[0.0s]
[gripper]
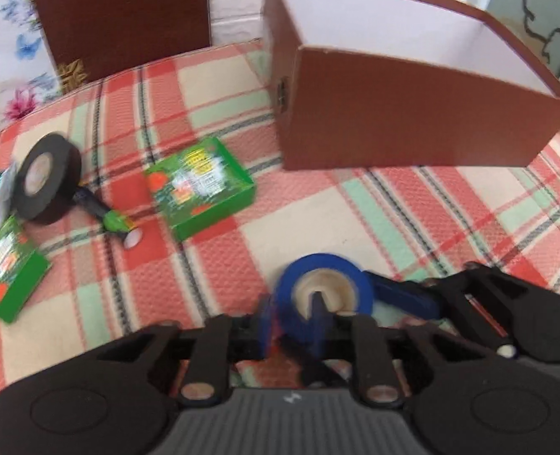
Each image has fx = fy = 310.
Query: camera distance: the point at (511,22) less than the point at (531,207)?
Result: no
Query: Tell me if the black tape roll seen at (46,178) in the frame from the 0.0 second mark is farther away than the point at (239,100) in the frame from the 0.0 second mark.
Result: no
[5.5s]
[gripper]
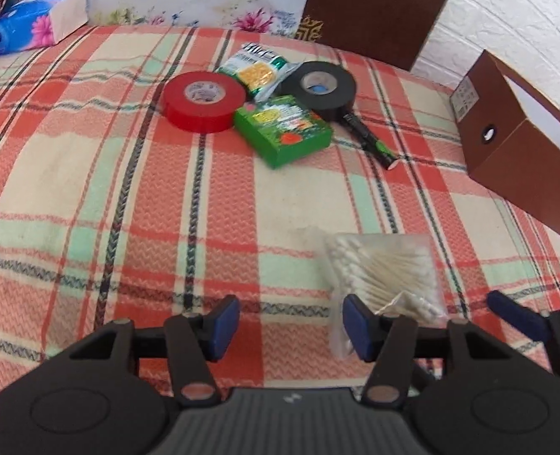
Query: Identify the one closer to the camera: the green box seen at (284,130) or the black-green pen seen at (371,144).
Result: the green box
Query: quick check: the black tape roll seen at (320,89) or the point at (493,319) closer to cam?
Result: the point at (493,319)
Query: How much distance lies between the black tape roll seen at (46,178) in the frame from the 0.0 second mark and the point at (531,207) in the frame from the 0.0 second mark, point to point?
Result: 43 cm
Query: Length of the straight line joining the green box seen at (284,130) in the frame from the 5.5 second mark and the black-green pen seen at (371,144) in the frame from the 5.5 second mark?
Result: 10 cm
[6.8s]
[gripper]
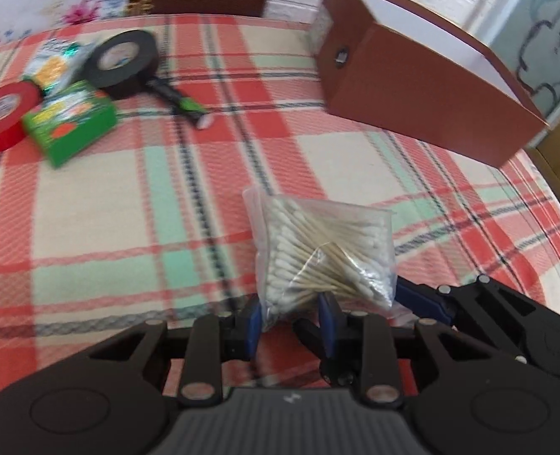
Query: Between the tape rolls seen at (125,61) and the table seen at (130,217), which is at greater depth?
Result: the tape rolls
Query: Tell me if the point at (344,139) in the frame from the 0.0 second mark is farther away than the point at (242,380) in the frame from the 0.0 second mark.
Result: yes
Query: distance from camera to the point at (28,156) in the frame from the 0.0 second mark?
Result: 20 cm
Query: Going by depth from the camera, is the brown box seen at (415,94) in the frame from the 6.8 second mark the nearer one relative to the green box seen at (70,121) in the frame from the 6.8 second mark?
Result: no
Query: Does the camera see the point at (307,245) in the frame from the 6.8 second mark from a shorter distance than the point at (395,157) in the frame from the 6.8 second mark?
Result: yes
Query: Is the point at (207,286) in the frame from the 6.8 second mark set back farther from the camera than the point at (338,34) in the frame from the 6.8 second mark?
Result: no
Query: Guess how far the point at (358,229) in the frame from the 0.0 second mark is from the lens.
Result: 21 cm
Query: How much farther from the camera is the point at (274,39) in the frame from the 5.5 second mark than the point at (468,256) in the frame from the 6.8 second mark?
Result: 14 cm
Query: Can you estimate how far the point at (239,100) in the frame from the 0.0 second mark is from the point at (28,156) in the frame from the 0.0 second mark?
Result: 21 cm
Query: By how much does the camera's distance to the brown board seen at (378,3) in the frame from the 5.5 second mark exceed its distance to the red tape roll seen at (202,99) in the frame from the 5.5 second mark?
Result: 11 cm
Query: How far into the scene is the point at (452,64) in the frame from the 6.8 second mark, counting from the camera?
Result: 22 cm
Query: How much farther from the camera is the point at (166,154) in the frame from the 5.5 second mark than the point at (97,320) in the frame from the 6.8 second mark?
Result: 9 cm
